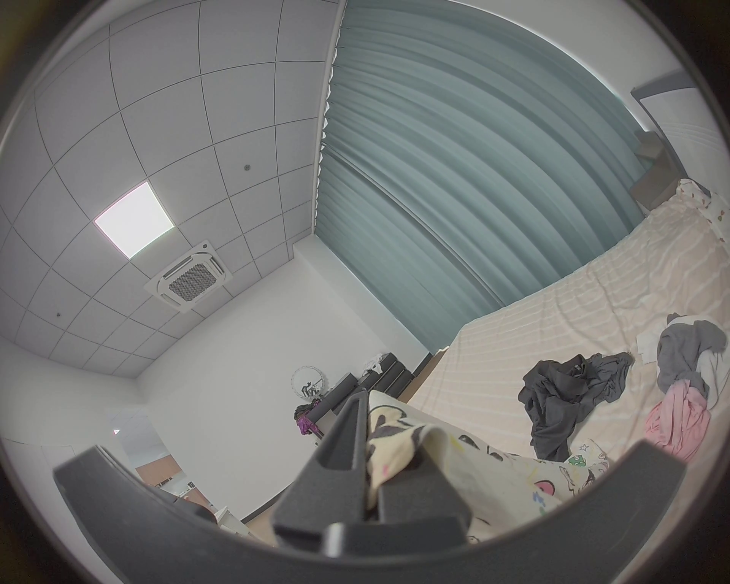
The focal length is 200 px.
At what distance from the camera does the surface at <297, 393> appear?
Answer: around 265.3 centimetres
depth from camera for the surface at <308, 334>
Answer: around 303.5 centimetres
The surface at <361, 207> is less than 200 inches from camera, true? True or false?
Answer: true
